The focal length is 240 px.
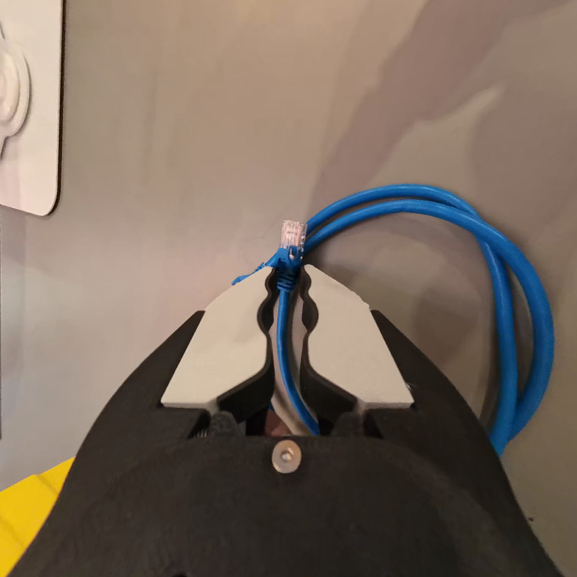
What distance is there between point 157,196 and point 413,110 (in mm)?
176

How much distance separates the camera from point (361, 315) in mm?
92

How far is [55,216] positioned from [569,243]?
1.248 feet

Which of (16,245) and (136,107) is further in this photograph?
(16,245)

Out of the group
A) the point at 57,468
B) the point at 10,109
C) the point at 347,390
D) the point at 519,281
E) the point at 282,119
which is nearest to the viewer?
the point at 347,390

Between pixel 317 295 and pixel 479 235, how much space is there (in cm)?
7.3

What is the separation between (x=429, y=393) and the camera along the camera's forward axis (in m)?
0.06

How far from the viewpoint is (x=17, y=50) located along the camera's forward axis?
22.7cm

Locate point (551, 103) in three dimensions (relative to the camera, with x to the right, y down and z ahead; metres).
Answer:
(0.106, -0.074, 0.097)

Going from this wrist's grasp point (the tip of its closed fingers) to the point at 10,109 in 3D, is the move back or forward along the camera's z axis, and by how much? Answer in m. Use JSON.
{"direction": "forward", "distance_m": 0.091}

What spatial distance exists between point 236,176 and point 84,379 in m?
0.26

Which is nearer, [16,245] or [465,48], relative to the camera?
[465,48]

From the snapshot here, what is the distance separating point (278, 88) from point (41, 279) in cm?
30.9

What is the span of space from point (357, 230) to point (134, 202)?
179 millimetres

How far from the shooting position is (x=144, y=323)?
206 millimetres

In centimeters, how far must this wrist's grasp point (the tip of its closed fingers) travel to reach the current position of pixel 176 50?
17.3

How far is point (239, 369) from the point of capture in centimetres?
7.1

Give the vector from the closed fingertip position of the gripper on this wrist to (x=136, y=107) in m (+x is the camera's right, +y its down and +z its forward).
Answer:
(-0.117, -0.128, 0.043)

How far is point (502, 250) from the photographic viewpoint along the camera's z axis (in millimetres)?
99

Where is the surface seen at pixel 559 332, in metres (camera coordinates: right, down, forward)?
(0.115, 0.019, 0.103)

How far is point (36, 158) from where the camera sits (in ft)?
0.78

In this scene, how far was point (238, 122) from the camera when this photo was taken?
0.15 meters

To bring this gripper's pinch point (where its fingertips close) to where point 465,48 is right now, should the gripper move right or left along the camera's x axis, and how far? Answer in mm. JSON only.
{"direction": "right", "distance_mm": 77}

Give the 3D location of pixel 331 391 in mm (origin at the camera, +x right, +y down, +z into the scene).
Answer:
(12, 28, 66)

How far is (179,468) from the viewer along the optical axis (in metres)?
0.05

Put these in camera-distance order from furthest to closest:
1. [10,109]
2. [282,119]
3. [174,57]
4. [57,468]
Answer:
[10,109]
[57,468]
[174,57]
[282,119]

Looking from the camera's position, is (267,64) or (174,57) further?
(174,57)
